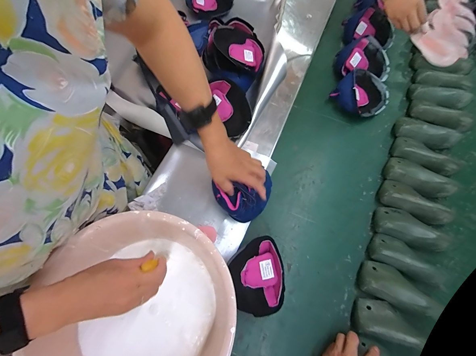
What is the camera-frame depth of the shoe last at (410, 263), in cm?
53.0
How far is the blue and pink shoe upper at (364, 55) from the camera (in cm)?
72.9
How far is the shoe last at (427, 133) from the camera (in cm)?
65.0
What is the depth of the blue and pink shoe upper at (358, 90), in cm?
68.8
